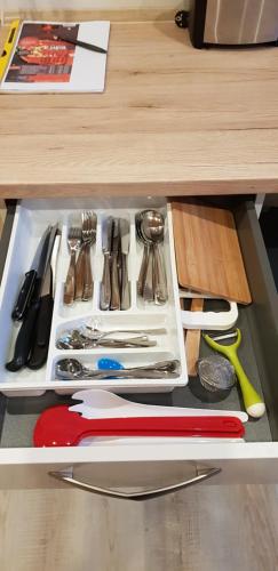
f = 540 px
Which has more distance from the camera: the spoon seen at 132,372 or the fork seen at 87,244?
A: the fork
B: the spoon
A
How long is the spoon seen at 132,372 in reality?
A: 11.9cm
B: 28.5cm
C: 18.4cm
C
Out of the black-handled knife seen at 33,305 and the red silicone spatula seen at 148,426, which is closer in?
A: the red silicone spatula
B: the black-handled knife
A
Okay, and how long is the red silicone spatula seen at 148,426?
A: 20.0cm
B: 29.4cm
B
